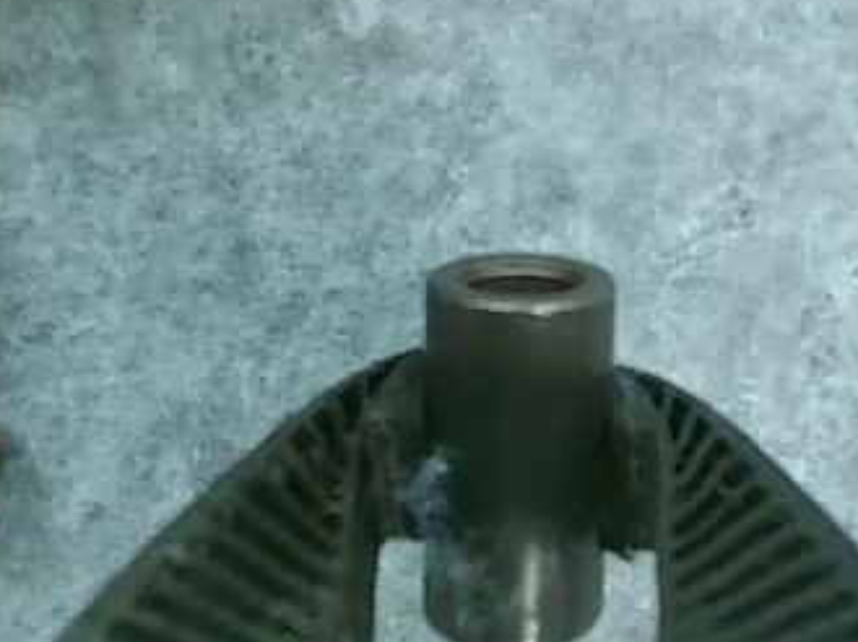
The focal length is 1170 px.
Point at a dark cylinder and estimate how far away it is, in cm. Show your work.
Location: (518, 326)
Opposite edges: (432, 451), (601, 457)
Size in pixels = √((601 − 432)² + (457 − 451)²) = 169 px
Real size ≈ 1.6 cm
Distance = focal length × real size / size in pixels = 1170 × 1.6 / 169 = 11.1 cm
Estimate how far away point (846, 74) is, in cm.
15.5
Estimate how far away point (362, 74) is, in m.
0.158
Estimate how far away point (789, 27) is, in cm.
15.6
